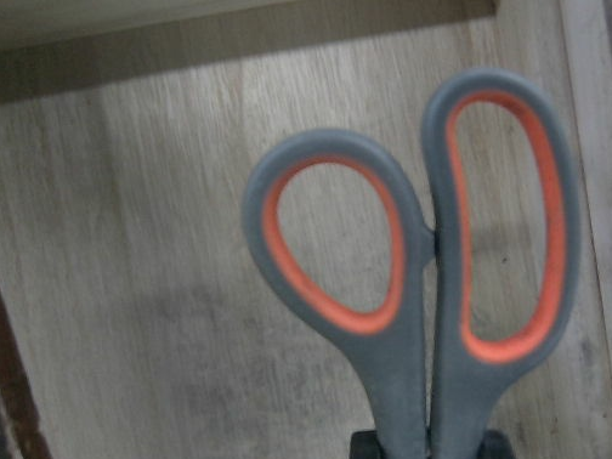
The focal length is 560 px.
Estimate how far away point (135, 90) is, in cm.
21.0
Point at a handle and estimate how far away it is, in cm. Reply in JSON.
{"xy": [476, 368], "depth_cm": 13.9}
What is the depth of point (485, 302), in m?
0.225
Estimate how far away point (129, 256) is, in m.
0.217
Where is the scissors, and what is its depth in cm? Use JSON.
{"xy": [428, 457], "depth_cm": 14.8}
